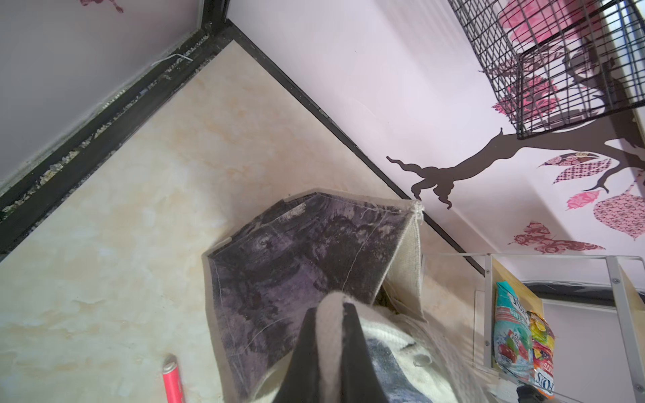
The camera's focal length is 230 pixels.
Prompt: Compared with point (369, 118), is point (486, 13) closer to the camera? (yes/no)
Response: yes

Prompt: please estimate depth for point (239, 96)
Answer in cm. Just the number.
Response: 41.1

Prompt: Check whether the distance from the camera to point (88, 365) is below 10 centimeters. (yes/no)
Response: no

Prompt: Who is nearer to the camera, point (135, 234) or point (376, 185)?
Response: point (135, 234)

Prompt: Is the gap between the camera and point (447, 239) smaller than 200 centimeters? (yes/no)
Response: yes

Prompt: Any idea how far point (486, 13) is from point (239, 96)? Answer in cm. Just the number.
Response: 39.2

